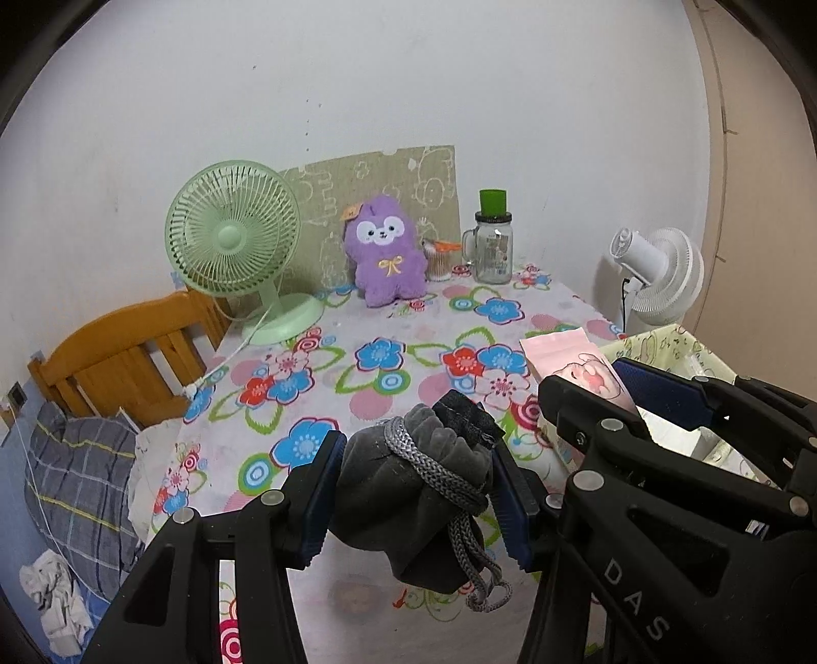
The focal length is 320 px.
> If the arm on the image's right takes whichever of the two is further right, which does it take, the green fan or the purple plush toy?
the purple plush toy
> Looking through the back of a transparency of this image, is the purple plush toy on the left or right of the green fan?
left
> Which of the purple plush toy or the green fan could a straight wire from the camera reach using the shorter length?
the green fan
